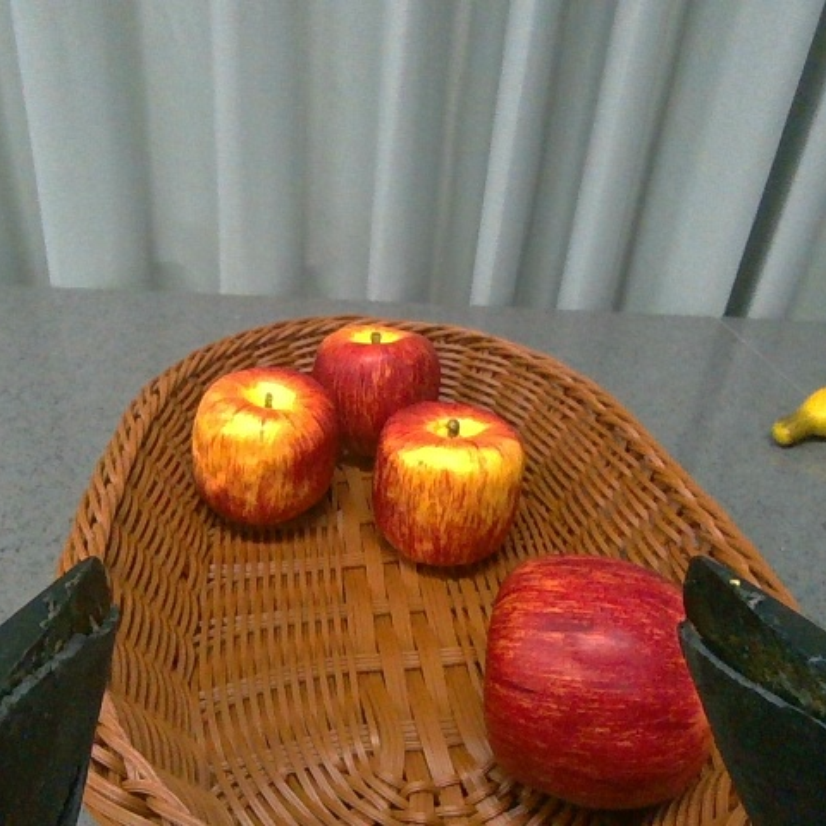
1. What is the fingertip distance to the basket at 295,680?
approx. 16.9 centimetres
2. how far the red-and-yellow apple at 451,460 from gripper fingers
approx. 18.4 centimetres
